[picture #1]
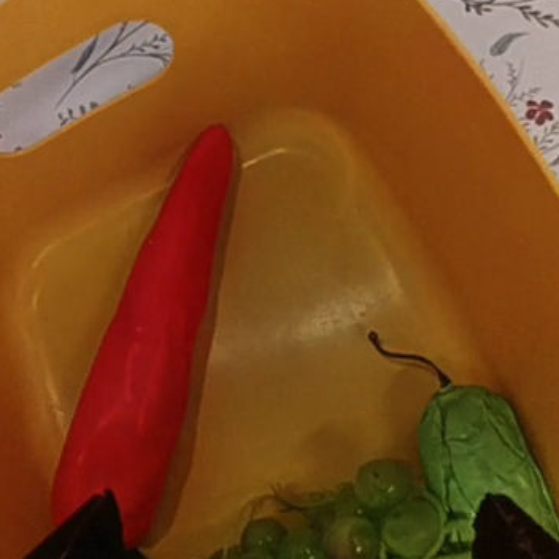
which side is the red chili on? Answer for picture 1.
Left.

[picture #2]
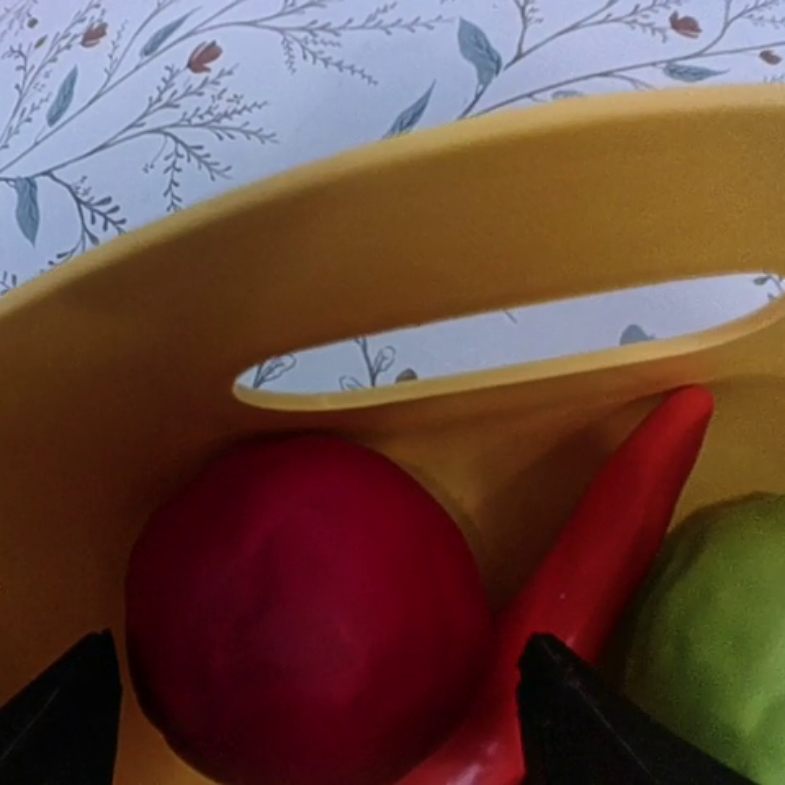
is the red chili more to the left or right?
Right.

